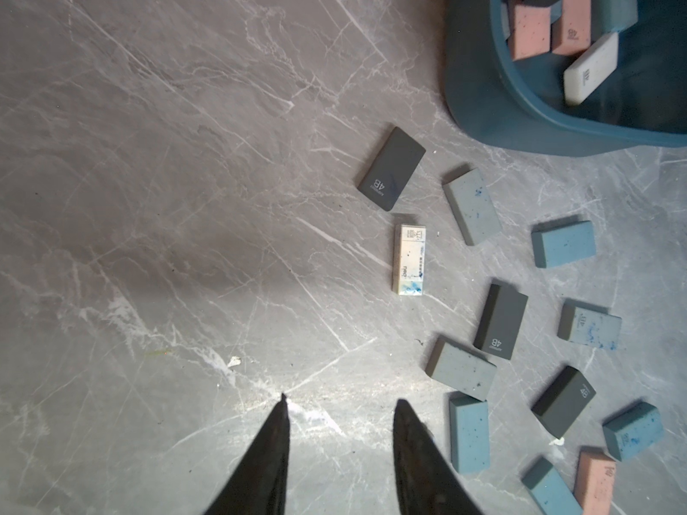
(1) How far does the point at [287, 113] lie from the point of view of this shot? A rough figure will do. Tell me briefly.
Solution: Depth: 18 centimetres.
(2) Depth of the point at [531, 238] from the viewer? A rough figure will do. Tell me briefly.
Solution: Close to 21 centimetres.
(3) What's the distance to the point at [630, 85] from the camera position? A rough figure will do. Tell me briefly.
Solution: Estimated at 21 centimetres.
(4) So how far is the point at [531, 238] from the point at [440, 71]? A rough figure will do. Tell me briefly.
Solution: Best guess: 13 centimetres.
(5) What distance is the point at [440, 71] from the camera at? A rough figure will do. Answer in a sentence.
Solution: It's about 20 centimetres away.
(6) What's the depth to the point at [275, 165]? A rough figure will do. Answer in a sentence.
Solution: It's 18 centimetres away.
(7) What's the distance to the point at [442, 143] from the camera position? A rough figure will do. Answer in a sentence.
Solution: I'd estimate 20 centimetres.
